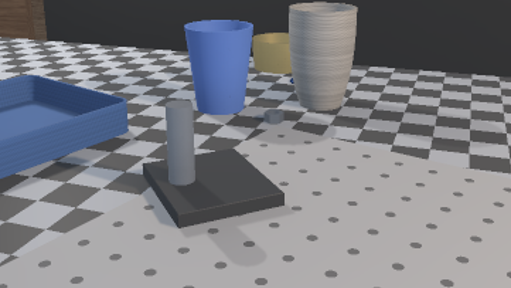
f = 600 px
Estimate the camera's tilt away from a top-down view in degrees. 69
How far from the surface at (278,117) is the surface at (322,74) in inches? 2.4
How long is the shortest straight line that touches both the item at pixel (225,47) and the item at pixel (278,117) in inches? 1.3
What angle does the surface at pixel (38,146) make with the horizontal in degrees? 90
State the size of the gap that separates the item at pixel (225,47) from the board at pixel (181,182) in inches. 4.3
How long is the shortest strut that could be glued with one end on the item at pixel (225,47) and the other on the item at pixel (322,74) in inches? 1.4
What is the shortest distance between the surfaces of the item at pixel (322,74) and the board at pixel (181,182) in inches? 5.4
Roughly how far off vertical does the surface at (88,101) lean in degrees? 0
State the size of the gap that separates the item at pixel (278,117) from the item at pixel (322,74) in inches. 1.4
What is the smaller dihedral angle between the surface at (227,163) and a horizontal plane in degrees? 0
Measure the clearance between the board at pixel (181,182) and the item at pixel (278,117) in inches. 3.5
